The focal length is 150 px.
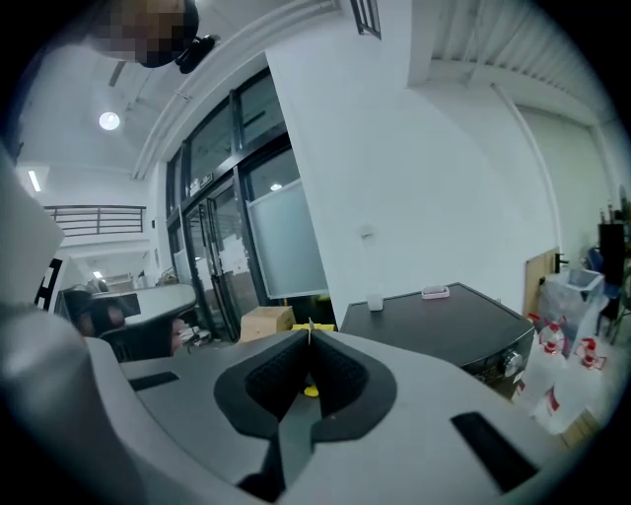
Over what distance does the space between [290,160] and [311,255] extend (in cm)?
106.4

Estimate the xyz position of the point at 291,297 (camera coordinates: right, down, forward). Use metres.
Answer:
(-0.233, 0.487, 1.674)

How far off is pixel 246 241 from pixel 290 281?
0.676 metres

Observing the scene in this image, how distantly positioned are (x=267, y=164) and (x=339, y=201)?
44.29 inches

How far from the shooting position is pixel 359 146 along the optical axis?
922 mm

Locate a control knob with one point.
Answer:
(510, 360)

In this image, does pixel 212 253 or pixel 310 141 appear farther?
pixel 212 253

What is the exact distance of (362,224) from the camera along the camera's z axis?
98.5 cm

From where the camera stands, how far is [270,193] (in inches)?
62.07

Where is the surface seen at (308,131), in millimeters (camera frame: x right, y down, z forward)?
(-29, -1032, 1041)

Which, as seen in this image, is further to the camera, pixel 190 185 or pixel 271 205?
pixel 190 185

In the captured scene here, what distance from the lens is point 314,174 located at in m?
1.066

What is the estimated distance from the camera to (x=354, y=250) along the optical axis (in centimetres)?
102.4

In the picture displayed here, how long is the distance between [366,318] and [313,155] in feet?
3.848

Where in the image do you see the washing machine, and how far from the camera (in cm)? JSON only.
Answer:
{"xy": [444, 317], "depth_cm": 38.7}

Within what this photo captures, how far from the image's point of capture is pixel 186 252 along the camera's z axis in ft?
7.063

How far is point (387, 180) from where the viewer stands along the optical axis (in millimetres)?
887

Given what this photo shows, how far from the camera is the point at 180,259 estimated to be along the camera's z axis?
2.369 metres
